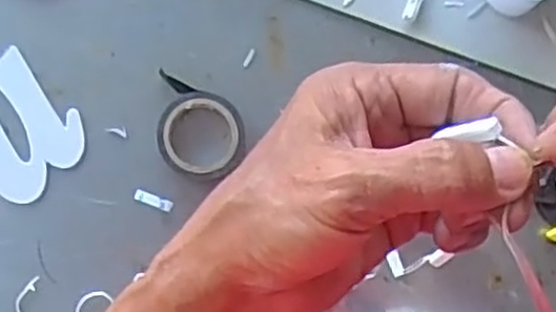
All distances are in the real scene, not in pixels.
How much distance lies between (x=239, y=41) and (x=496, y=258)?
226 mm

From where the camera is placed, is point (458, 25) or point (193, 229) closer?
point (193, 229)

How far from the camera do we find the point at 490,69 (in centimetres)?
51.0

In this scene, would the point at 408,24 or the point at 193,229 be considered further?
the point at 408,24

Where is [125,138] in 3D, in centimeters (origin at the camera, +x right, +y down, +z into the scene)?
(-10.3, -1.2, 49.4)

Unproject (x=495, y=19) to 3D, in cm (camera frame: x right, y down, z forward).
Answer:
(14.4, -9.1, 51.0)

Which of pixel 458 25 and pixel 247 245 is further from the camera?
pixel 458 25

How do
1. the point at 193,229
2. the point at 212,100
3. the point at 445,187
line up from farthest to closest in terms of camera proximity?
the point at 212,100 → the point at 193,229 → the point at 445,187

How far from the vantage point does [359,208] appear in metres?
0.237

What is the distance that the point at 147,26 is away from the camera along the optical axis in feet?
1.627

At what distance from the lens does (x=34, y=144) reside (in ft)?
1.594

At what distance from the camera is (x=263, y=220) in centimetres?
24.6

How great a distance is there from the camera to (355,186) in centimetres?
23.5

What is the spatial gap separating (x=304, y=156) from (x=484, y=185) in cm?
5.9

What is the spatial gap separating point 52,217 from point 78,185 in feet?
0.092

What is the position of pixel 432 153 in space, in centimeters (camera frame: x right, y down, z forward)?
(4.9, -0.1, 24.0)

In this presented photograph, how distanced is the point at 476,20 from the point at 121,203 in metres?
0.267

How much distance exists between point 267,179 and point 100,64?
27.7cm

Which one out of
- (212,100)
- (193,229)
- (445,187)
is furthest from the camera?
(212,100)

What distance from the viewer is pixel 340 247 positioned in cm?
24.3

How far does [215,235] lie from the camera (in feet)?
0.837

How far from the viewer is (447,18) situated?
1.665 ft

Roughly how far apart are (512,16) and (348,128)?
289 millimetres
